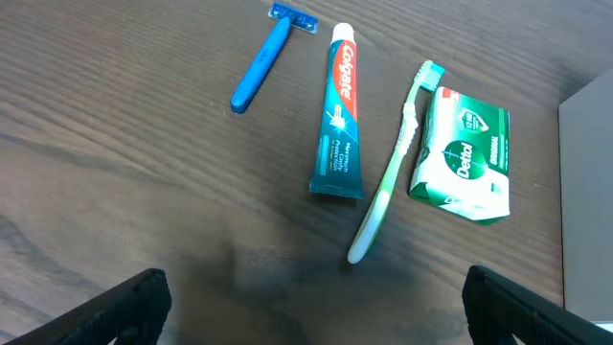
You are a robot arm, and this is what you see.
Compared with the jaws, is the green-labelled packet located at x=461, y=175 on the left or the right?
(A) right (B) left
(A)
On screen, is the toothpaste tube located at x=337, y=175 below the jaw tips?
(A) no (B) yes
(A)
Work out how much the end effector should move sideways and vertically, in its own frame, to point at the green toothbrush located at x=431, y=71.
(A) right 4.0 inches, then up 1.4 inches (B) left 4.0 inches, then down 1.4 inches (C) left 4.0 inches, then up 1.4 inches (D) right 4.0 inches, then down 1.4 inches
(A)
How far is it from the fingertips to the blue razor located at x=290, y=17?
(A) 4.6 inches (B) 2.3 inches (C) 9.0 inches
(C)
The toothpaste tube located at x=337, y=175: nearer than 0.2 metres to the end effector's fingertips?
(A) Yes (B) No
(A)
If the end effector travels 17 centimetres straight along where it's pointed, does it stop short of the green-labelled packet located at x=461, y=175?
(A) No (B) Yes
(A)
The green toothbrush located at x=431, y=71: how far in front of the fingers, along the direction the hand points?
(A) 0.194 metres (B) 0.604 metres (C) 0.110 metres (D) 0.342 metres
(A)
